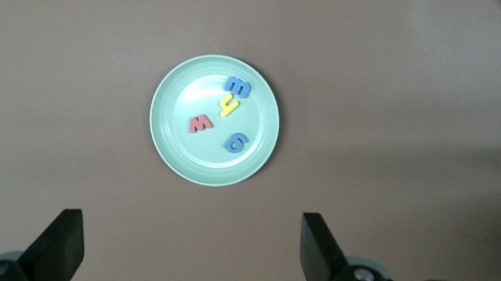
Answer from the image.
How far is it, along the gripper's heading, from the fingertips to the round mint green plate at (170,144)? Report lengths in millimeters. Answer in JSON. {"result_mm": 421}
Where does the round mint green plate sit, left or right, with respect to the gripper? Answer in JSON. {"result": "left"}
